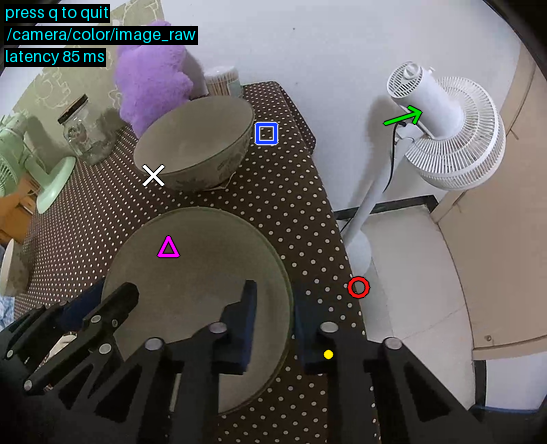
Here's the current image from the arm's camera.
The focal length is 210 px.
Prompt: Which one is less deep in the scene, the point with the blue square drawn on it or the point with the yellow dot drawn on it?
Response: The nearer one is the point with the yellow dot drawn on it.

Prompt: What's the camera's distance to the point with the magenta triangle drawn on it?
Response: Looks like 0.133 metres.

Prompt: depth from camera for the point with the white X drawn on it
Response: It's about 0.148 metres away.

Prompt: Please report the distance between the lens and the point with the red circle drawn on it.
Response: Depth: 0.839 metres.

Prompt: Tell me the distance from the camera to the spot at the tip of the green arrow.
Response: Maybe 0.264 metres.

